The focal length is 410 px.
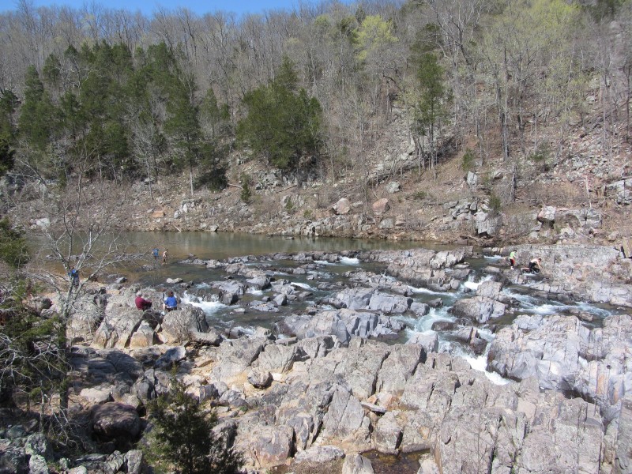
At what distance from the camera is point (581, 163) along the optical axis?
3572cm

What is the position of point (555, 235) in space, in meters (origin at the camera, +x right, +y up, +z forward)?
(17.40, 0.14, 29.84)

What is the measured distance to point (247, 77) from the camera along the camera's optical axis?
234 feet

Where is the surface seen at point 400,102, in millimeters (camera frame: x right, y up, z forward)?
(11264, 18033, 55062)

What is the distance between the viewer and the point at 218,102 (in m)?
68.6

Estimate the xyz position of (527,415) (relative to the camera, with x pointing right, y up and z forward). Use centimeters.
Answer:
(481, -405, 935)

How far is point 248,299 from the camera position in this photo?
21828mm

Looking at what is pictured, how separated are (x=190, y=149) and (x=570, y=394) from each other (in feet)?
168

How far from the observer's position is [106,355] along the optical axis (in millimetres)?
13422

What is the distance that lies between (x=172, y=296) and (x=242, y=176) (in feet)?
114

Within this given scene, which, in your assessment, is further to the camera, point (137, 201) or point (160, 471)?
point (137, 201)

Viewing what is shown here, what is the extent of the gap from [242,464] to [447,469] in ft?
13.1

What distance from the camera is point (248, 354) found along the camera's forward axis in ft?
44.2

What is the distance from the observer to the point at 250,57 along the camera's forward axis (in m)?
74.8

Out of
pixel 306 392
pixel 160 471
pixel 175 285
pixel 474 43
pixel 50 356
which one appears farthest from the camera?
pixel 474 43

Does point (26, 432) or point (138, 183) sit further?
point (138, 183)

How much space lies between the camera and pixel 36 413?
8.70 meters

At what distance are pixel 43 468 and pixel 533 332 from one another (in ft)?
45.5

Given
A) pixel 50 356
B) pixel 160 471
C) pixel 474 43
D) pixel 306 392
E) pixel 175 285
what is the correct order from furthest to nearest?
pixel 474 43 > pixel 175 285 > pixel 306 392 > pixel 50 356 > pixel 160 471

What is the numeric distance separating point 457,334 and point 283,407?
8.28 metres

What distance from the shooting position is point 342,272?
26953mm

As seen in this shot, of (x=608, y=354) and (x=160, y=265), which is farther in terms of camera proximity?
(x=160, y=265)

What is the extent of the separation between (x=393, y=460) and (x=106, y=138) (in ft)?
182
